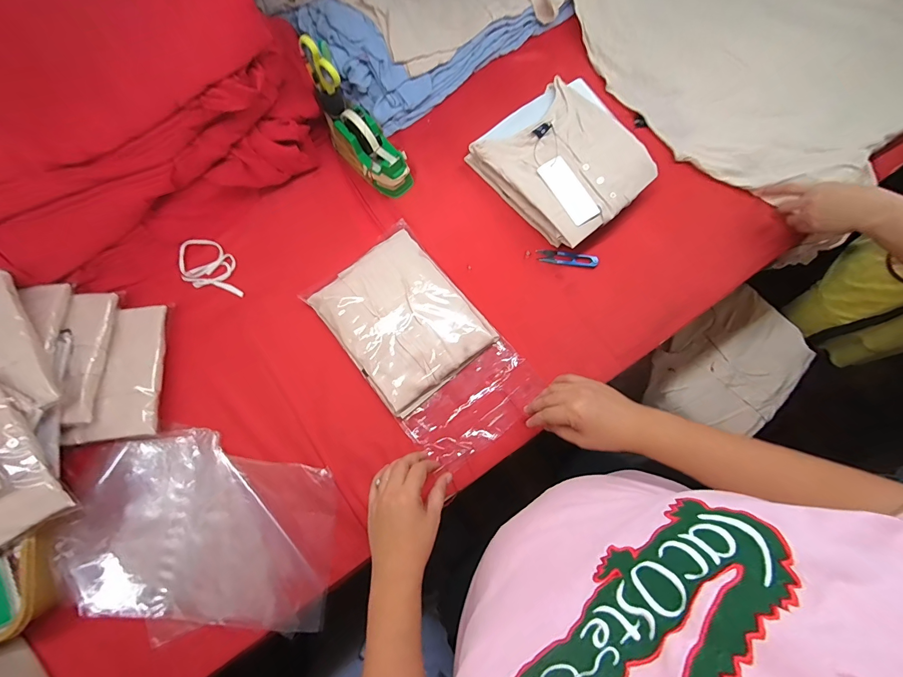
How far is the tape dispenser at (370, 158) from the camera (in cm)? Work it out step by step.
Edges: (329, 117), (399, 197)
Real span: about 18.8 cm
Apparent span = sqrt((399 - 329)^2 + (197 - 117)^2) = 106 px
Focal length: about 380 px
Distance from the camera = focal length * real span / apparent span = 380 * 18.8 / 106 = 67.4 cm
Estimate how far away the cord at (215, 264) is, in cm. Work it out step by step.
Edges: (177, 266), (236, 266)
Real span: about 10.3 cm
Apparent span = 236 - 177 = 59 px
Distance from the camera = focal length * real span / apparent span = 380 * 10.3 / 59 = 66.3 cm
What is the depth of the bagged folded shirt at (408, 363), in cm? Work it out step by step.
Edges: (360, 258), (497, 439)
Real span: about 36.9 cm
Apparent span = sqrt((497 - 360)^2 + (439 - 258)^2) = 227 px
Distance from the camera = focal length * real span / apparent span = 380 * 36.9 / 227 = 61.8 cm
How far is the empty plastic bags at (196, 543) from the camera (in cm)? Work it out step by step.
Edges: (59, 530), (334, 530)
Real span: about 40.0 cm
Apparent span = 334 - 59 = 275 px
Distance from the camera = focal length * real span / apparent span = 380 * 40.0 / 275 = 55.3 cm
